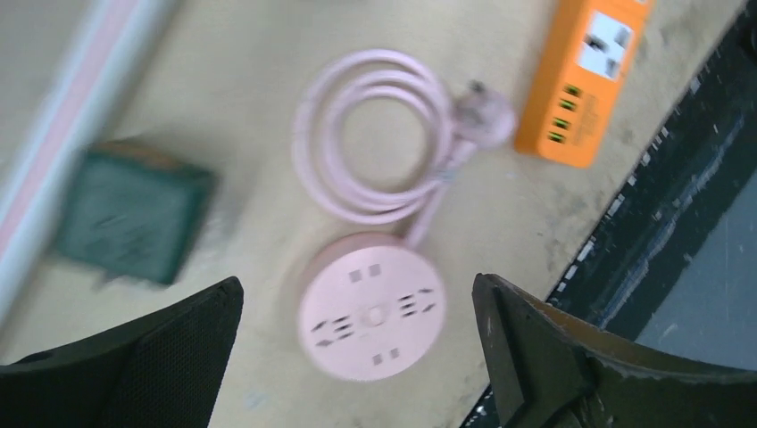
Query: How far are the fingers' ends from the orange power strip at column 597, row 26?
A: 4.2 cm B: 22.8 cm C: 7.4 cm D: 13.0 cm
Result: B
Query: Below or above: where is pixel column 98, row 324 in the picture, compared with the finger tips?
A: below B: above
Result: A
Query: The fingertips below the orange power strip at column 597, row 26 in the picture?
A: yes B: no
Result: A
